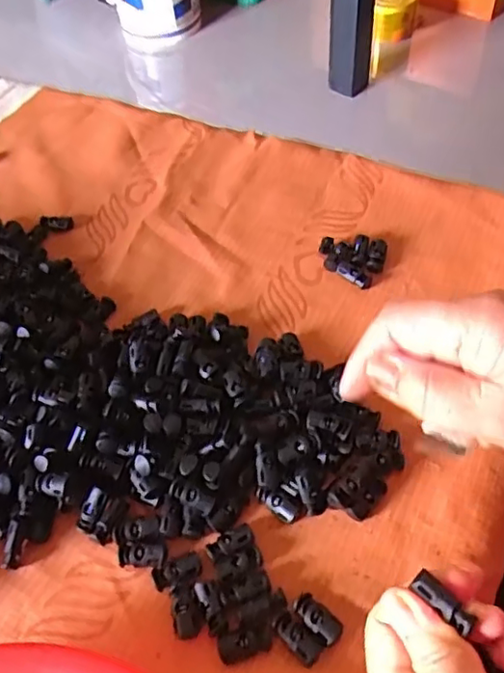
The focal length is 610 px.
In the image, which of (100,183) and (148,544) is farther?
(100,183)

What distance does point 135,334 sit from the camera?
1.394 ft

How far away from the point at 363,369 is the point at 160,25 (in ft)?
5.155

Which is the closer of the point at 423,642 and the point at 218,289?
the point at 423,642

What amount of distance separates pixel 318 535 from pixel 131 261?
26.3 cm

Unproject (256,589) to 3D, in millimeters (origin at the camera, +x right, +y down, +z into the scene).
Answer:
(3, 134, 326)

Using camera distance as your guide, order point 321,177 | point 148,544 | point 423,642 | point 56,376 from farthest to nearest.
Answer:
point 321,177 → point 56,376 → point 148,544 → point 423,642

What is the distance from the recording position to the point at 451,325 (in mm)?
257

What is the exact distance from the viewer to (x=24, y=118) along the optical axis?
62.1 centimetres

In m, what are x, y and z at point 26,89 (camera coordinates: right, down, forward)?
(-0.246, -0.270, 0.656)

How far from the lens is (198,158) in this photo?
55.7 cm

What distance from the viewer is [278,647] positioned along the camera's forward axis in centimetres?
31.6

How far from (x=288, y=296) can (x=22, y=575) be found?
0.831 feet

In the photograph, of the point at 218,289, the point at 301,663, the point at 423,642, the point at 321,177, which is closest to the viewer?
the point at 423,642

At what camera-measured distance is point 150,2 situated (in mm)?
1517

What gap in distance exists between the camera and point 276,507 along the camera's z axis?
0.356 m

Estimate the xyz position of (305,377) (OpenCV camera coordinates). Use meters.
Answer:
(0.035, 0.026, 0.389)

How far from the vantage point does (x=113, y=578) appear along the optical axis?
1.136 feet

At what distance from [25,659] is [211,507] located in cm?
11.6

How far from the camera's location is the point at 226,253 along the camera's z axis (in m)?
0.489

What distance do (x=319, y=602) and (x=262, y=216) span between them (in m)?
0.308

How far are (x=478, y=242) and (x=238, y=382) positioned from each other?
0.234 meters

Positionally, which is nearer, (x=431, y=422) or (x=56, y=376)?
(x=431, y=422)
